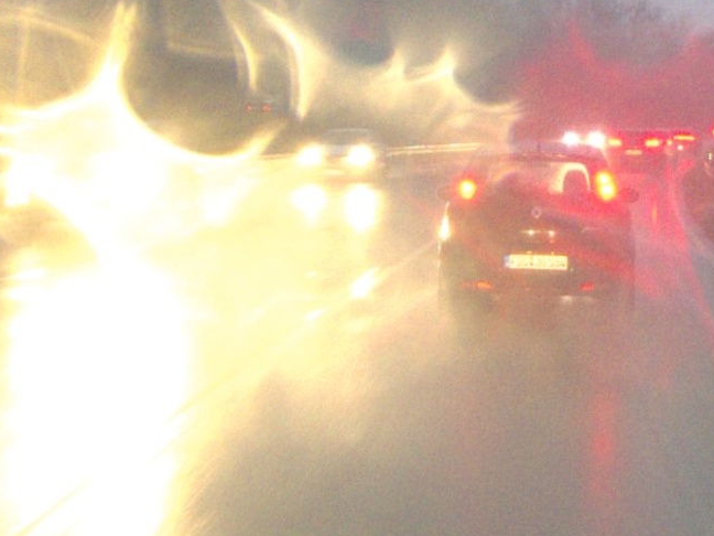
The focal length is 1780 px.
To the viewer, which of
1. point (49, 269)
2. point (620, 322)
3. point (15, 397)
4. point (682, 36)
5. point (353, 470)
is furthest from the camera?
point (49, 269)

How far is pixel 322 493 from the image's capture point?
7336 millimetres

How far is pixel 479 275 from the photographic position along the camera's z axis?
1374 centimetres

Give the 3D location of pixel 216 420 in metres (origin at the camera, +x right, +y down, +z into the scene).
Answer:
(-0.73, 0.76, 9.62)

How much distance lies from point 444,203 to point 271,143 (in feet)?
128

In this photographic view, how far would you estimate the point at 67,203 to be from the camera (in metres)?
26.3

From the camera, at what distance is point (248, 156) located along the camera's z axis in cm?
5254

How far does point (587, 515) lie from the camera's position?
23.8 feet

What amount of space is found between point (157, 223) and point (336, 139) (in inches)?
952

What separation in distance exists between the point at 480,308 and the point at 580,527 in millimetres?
6866

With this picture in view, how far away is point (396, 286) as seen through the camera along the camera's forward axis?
13.7m

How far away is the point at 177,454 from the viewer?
8.61 meters

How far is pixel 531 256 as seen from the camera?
1372 centimetres

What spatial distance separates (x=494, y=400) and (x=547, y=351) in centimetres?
55

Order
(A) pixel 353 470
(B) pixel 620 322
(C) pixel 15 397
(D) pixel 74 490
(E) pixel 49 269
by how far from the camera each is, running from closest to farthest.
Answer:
(D) pixel 74 490 < (A) pixel 353 470 < (C) pixel 15 397 < (B) pixel 620 322 < (E) pixel 49 269

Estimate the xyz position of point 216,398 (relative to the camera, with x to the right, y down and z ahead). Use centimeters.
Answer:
(-74, 66, 968)

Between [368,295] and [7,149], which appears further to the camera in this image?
[7,149]

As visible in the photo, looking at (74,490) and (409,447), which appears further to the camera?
(409,447)

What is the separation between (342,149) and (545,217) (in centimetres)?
3670

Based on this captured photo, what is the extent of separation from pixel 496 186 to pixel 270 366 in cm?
280

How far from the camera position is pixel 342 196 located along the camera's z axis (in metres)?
50.3

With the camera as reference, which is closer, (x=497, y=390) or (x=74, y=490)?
(x=74, y=490)

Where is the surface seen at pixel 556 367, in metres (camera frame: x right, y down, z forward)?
(1.53, 0.73, 13.67)
